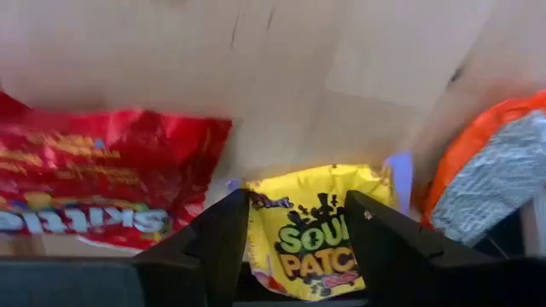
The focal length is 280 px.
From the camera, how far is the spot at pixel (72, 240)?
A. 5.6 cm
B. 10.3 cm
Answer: B. 10.3 cm
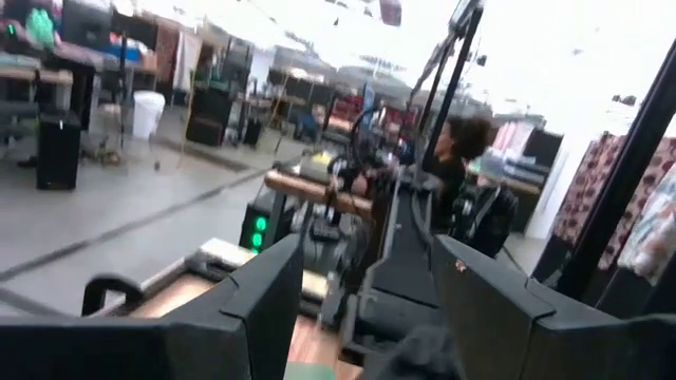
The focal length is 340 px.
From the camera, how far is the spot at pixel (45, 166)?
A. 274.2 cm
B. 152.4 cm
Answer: A. 274.2 cm
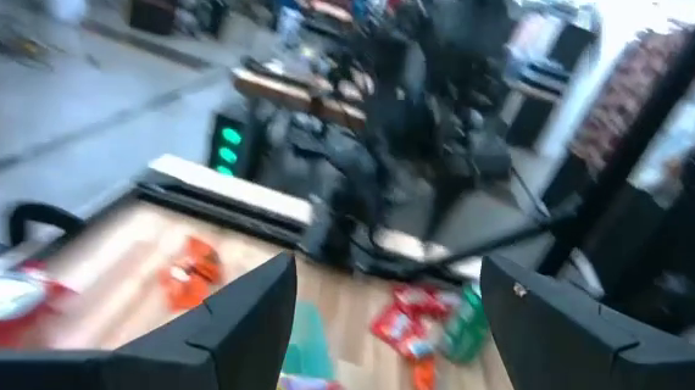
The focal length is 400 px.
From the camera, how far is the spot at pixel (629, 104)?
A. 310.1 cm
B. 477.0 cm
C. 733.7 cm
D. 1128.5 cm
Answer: A. 310.1 cm
